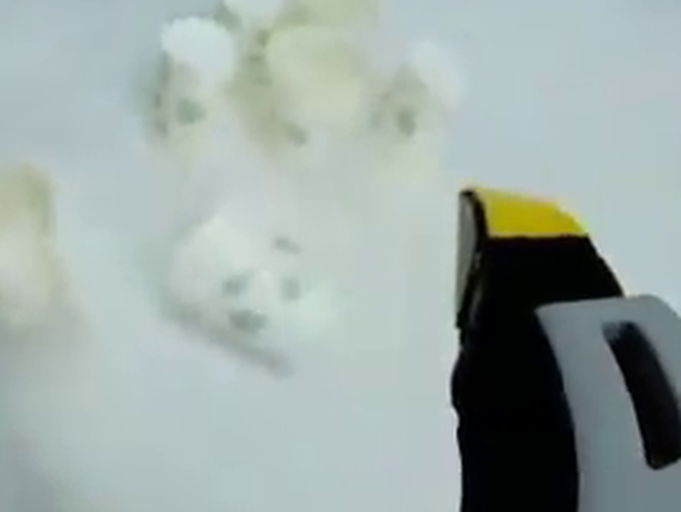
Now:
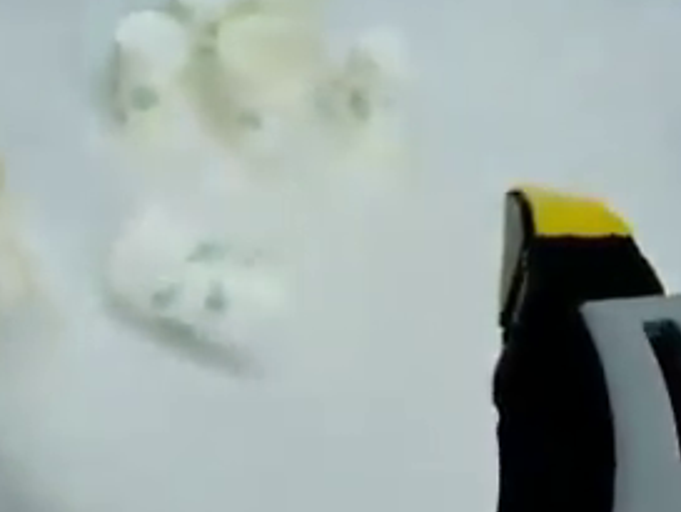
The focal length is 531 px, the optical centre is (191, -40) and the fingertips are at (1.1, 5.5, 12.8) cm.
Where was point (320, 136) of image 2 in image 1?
[365, 151]
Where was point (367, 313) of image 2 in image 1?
[404, 334]
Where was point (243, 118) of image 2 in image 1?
[289, 133]
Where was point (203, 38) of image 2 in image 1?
[252, 48]
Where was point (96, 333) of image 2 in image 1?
[134, 349]
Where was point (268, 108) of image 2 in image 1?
[314, 123]
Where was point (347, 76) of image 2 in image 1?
[395, 92]
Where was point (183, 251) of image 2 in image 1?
[226, 269]
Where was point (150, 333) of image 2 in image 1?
[188, 347]
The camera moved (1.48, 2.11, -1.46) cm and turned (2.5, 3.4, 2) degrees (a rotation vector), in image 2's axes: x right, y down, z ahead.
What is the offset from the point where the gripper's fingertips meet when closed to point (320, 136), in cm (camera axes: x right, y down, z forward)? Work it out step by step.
In image 1: (365, 151)
Lens distortion: too large to triangulate
Depth ≈ 37.2 cm
Right of the camera ≈ 9.6 cm
Down from the camera ≈ 13.1 cm
Offset = (right, down, depth) - fingertips = (9.6, 13.1, 37.2) - (1.1, 5.5, 12.8) = (8.5, 7.6, 24.4) cm
Would the fingertips close on that exact spot? no
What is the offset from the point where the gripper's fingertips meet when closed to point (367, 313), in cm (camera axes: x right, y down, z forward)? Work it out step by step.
In image 1: (404, 334)
Lens distortion: too large to triangulate
Depth ≈ 24.5 cm
Right of the camera ≈ 10.2 cm
Down from the camera ≈ 20.4 cm
Offset = (right, down, depth) - fingertips = (10.2, 20.4, 24.5) - (1.1, 5.5, 12.8) = (9.1, 14.9, 11.7) cm
Would the fingertips close on that exact spot? no
